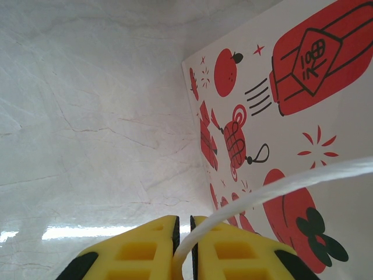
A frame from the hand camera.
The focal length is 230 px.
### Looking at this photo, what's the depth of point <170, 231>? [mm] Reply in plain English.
About 75 millimetres.

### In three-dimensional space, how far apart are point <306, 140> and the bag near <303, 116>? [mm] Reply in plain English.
The distance is about 12 millimetres.

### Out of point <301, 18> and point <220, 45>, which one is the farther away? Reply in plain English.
Point <220, 45> lies farther out.

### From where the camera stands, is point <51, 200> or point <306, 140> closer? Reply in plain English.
Point <306, 140> is closer.

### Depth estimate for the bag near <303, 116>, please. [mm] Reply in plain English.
The camera is 115 millimetres from the bag near <303, 116>.

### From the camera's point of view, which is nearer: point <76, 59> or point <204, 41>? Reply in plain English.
Point <76, 59> is nearer the lens.

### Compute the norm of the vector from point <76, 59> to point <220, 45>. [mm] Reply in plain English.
The distance is about 156 millimetres.

